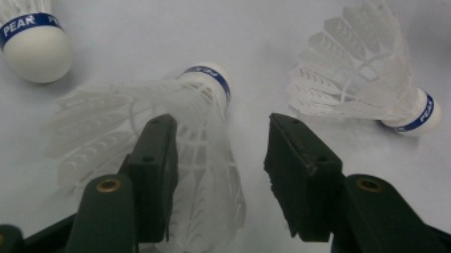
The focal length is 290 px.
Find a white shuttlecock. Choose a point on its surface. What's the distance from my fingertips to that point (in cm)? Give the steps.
Where the fingertips would meet: at (221, 136), depth ~ 11.2 cm
White shuttlecock: at (350, 83), depth ~ 17.0 cm
Forward = object depth - fingertip depth = 17.0 - 11.2 = 5.8 cm
Right of the fingertips ~ 8.2 cm
Down from the fingertips ~ -2.8 cm
Distance = sqrt(forward**2 + right**2 + down**2) = sqrt(5.8**2 + 8.2**2 + (-2.8)**2) = 10.4 cm
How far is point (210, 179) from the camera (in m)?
0.090
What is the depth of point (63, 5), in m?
0.156
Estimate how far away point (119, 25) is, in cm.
15.9
